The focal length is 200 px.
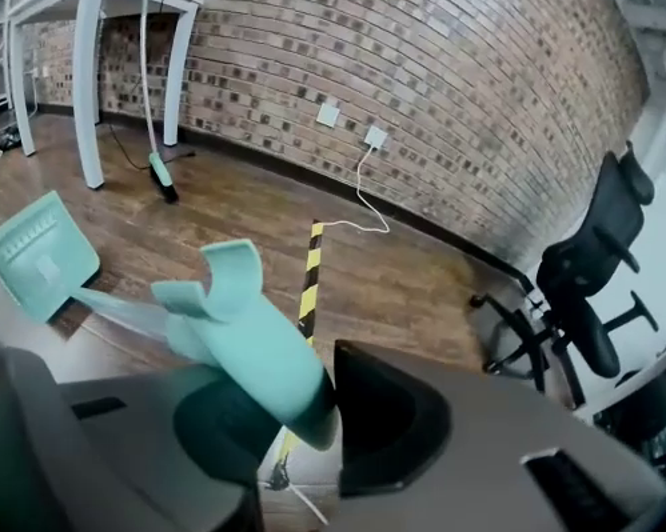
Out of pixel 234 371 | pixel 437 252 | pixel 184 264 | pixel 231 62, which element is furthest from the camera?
pixel 437 252

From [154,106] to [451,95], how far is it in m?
1.497

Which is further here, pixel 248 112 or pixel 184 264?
pixel 248 112

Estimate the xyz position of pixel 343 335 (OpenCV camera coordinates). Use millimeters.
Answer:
(30, 189, 540)

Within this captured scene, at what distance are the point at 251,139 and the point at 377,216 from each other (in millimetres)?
775

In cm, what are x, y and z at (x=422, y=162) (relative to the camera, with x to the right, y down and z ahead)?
(46.2, -51.3, 89.3)

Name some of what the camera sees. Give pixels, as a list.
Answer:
- teal grip (248,328)
- pan (38,250)
- office chair (583,275)

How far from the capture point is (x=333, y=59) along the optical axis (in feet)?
1.866

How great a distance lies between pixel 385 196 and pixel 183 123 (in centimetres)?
116.2

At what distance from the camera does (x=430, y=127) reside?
0.767 m

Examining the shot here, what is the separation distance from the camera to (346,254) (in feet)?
2.506

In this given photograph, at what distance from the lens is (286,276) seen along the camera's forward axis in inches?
22.92

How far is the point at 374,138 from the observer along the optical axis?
818 millimetres

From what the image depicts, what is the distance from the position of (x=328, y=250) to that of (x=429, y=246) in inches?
27.16

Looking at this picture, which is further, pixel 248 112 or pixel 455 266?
pixel 455 266

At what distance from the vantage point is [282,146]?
2.777 ft

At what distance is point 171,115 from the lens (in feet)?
2.032

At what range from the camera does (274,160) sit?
0.895 meters
